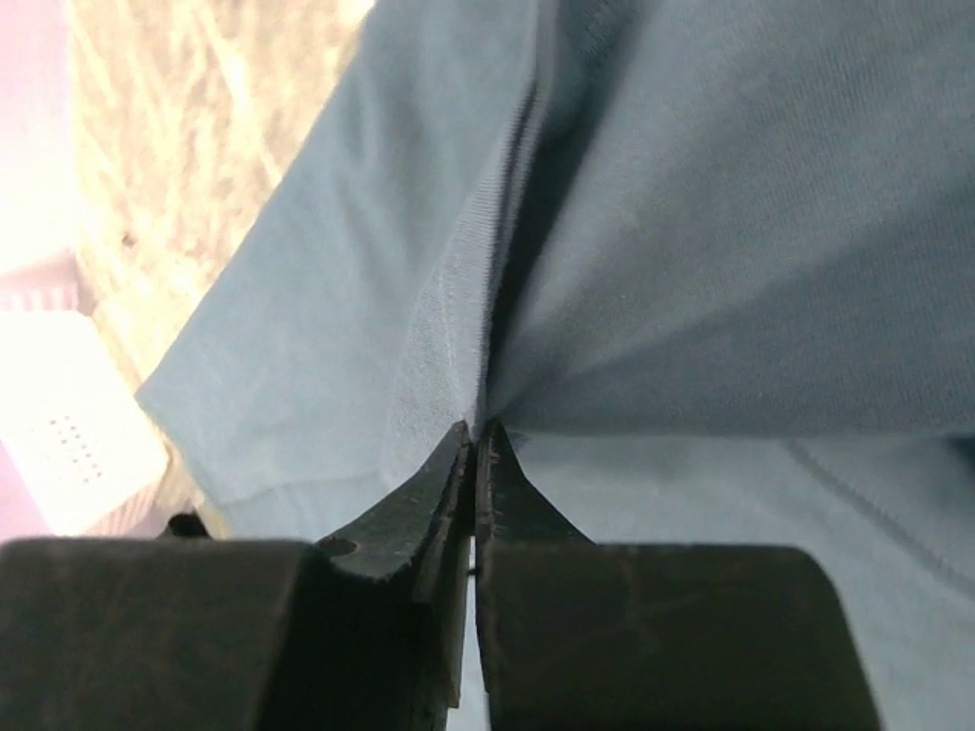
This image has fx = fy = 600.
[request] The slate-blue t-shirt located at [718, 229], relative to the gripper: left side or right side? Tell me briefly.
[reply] Right, no doubt.
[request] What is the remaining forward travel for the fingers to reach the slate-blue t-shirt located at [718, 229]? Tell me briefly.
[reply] Around 18 millimeters forward.
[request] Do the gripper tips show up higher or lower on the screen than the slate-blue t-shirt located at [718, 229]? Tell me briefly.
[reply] The gripper tips are lower in the image.
